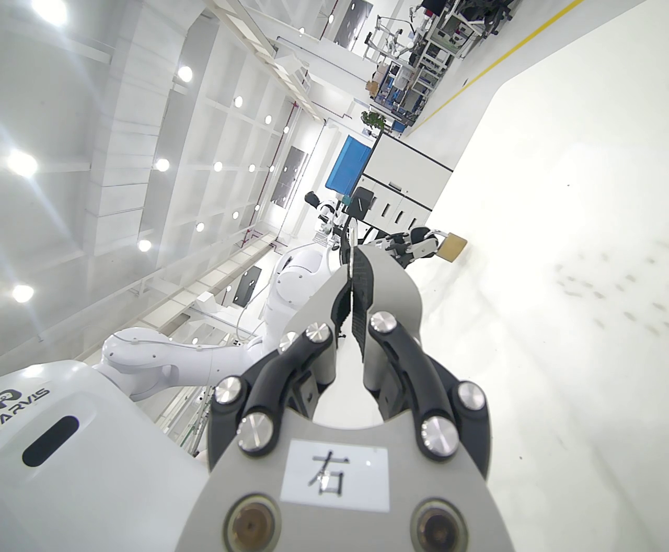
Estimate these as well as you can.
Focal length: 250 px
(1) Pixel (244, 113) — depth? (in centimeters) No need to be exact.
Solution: about 443 centimeters
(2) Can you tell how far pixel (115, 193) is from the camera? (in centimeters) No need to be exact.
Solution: about 294 centimeters
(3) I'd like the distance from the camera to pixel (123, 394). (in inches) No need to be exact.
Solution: about 15 inches
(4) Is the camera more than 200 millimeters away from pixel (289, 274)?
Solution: yes
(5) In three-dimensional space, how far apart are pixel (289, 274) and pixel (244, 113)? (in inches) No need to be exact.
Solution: about 197 inches
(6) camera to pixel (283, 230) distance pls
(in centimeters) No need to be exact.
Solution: about 589 centimeters
